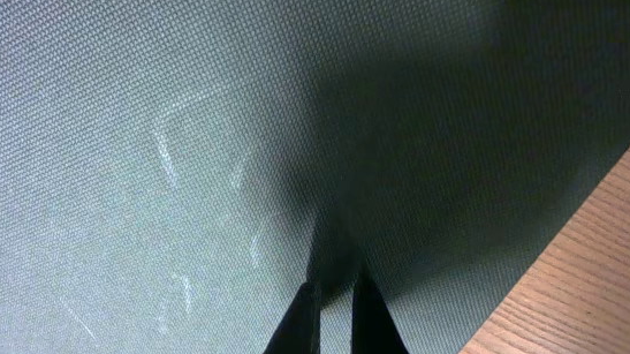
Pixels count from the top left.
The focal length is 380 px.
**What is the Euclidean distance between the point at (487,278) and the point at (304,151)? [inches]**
2.2

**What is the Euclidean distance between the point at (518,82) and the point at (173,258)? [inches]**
3.4

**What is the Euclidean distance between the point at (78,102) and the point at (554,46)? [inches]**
3.7

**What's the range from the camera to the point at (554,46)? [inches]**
2.7

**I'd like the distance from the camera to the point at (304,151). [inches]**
3.2

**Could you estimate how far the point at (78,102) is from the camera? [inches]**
3.0

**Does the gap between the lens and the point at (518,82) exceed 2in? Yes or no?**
yes

